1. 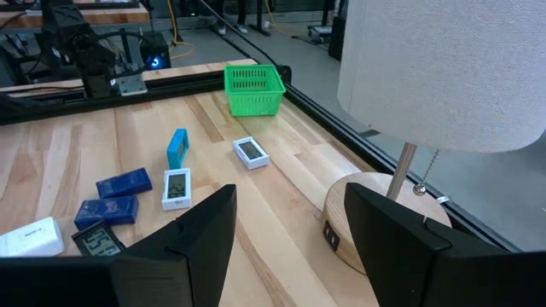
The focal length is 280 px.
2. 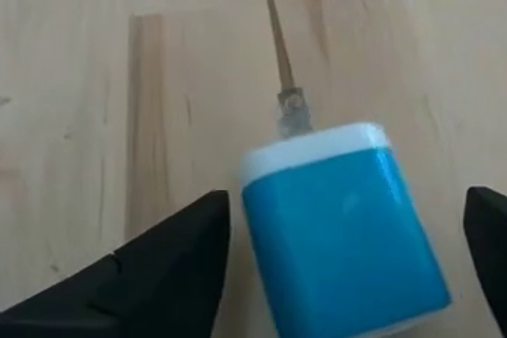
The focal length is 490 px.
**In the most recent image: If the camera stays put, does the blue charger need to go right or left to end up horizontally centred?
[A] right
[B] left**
B

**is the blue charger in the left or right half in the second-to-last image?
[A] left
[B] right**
A

